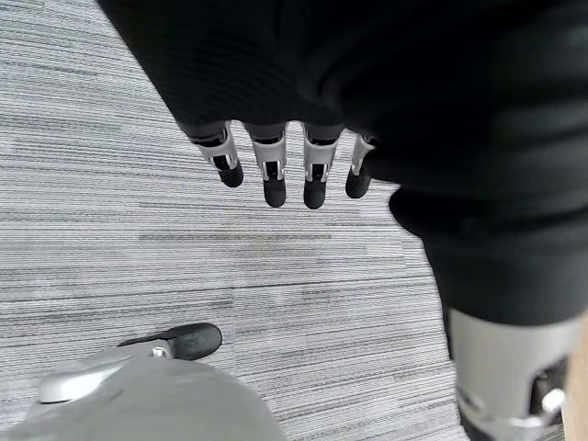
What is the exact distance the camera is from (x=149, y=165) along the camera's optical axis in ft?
1.949

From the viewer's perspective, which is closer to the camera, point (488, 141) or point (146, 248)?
point (488, 141)

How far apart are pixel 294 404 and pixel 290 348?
0.351ft

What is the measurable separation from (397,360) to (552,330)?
67.6 cm

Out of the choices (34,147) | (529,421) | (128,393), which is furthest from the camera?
(34,147)

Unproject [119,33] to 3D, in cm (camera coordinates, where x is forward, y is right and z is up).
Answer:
(6.4, -4.0, 4.5)

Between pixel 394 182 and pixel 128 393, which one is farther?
pixel 128 393

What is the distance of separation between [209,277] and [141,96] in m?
0.413

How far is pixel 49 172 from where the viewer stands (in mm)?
534

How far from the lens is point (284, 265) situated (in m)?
0.600

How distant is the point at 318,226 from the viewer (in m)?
0.640

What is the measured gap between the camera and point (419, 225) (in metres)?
0.067

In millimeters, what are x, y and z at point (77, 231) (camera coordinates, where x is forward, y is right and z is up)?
(529, -405, 10)

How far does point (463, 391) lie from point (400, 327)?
2.112 feet

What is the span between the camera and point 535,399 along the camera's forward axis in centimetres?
7.3

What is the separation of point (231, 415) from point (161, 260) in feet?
1.550

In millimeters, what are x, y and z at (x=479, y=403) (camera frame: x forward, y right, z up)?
(82, 51, -47)

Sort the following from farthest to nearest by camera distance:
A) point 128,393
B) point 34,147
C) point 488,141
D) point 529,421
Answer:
1. point 34,147
2. point 128,393
3. point 529,421
4. point 488,141

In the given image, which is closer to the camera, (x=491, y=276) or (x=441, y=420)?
(x=491, y=276)

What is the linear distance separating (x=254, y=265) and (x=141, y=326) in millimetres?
234

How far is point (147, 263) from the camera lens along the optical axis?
558 mm

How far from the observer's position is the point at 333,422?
0.595 metres

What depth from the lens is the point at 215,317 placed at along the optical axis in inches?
21.99
